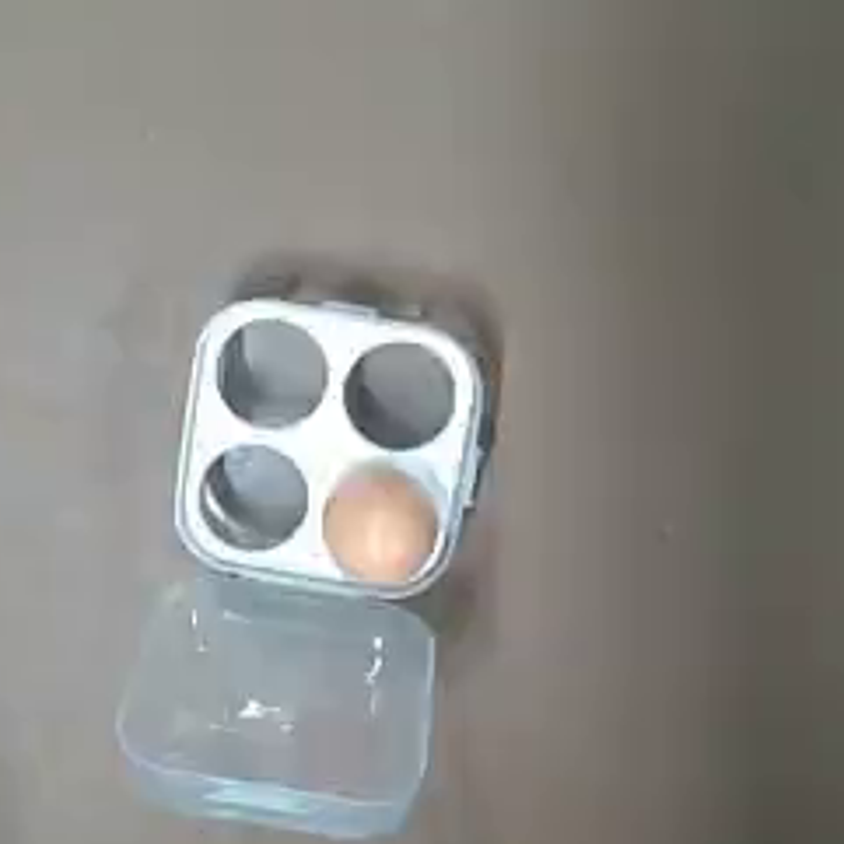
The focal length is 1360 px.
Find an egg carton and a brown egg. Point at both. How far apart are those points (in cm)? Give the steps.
Egg carton: at (313, 393), depth ≈ 50.7 cm
Brown egg: at (383, 527), depth ≈ 48.0 cm
Difference across the image ≈ 5.6 cm
Depth difference = 50.7 − 48.0 = 2.7 cm
Straight-line distance = √(difference across the image² + depth difference²) = √(5.6² + 2.7²) = 6.2 cm
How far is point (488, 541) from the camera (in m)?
0.535
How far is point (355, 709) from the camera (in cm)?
50.4
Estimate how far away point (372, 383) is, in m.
0.504
